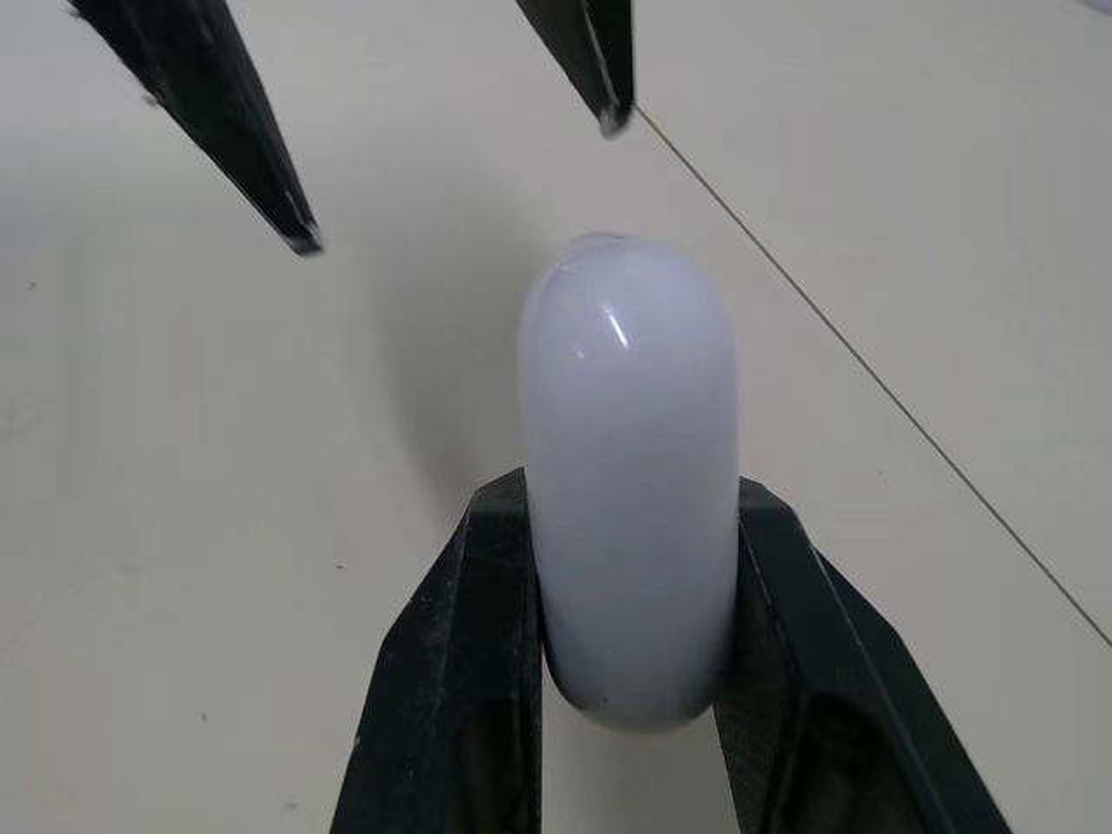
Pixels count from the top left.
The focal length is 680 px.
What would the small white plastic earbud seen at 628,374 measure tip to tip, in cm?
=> My estimate is 5.1 centimeters.
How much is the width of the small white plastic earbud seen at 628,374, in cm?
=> Close to 2.1 centimeters.
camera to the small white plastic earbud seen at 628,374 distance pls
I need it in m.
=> It's roughly 0.061 meters from the lens.
